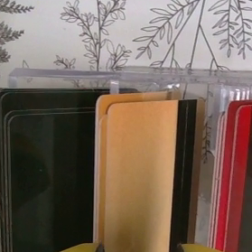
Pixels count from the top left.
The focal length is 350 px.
Looking at this photo, what's the depth of the single tan card at 135,186 in m?
About 0.115 m.
Is the point at 234,51 less than 0.3 m away from where the picture was taken? Reply YES or NO.
YES.
Tell me how far it is between the point at 92,123 and the single tan card at 135,186. Use m.
About 0.027 m.
What's the z-distance of the point at 153,58 from the camera in m?
About 0.166 m.
How much distance lies between the point at 234,51 and the point at 59,93, point to point in m?
About 0.085 m.
Measure how much further back the point at 63,113 is relative to the point at 89,251. Use m.
About 0.033 m.
